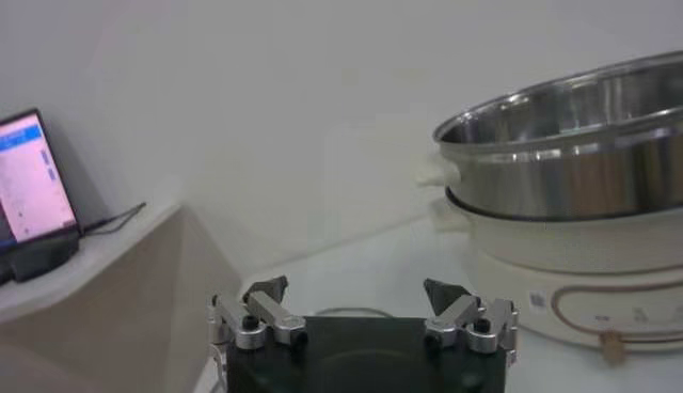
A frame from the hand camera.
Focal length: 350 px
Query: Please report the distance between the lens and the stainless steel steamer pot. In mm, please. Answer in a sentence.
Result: The distance from the camera to the stainless steel steamer pot is 265 mm.
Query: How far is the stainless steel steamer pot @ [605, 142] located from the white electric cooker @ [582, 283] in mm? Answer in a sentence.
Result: The 3D distance between the stainless steel steamer pot @ [605, 142] and the white electric cooker @ [582, 283] comes to 133 mm.
